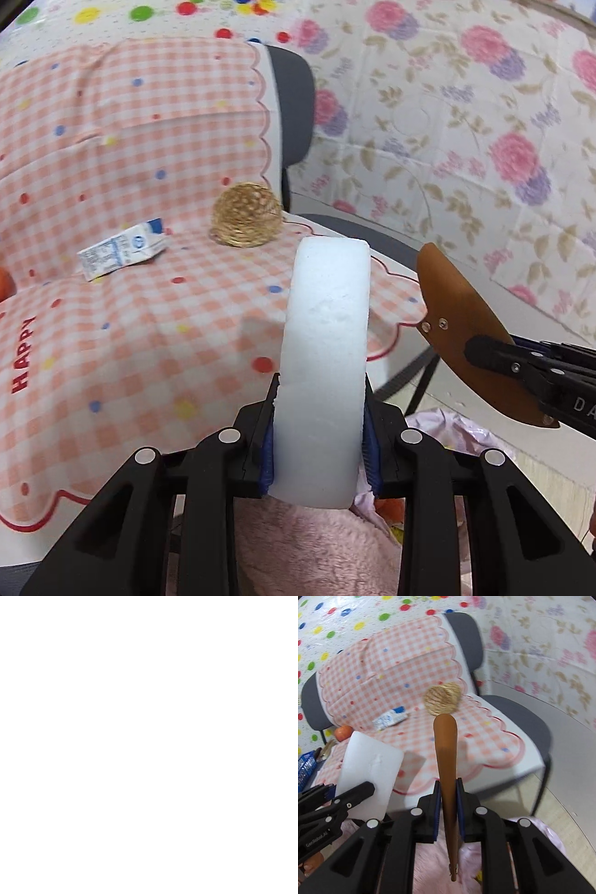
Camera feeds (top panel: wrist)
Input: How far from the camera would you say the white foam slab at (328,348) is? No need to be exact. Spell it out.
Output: four inches
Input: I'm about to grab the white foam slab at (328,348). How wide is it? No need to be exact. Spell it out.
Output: one inch
